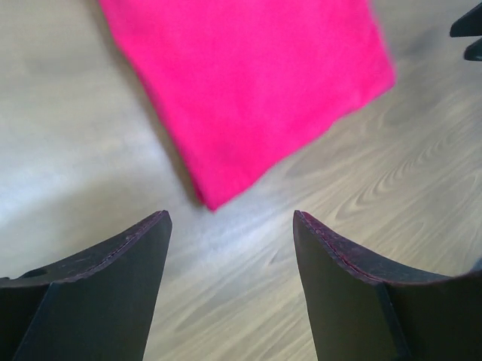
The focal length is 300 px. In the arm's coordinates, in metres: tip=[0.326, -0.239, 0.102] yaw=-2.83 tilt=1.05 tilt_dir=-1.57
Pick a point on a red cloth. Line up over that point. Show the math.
Red cloth: at (246, 79)
Going straight down, the gripper lands at: (179, 214)
Offset right in the image: about 0.052 m
Offset up in the image: about 0.115 m
Image right, in the arm's axes = (cos(yaw), sin(yaw)) = (cos(-2.83), sin(-2.83)) = (-0.952, -0.307)
Image up, in the arm's axes = (-sin(yaw), cos(yaw)) = (0.307, -0.952)
Move = offset right * image right + offset up * image up = 0.052 * (-0.952, -0.307) + 0.115 * (0.307, -0.952) = (-0.014, -0.125) m
New position = tip + move = (0.326, -0.239) + (-0.014, -0.125) = (0.312, -0.364) m
Distance to move = sqrt((-0.014)^2 + (-0.125)^2) = 0.126 m
Already lined up (within 0.02 m)? 0.126 >= 0.02, so no
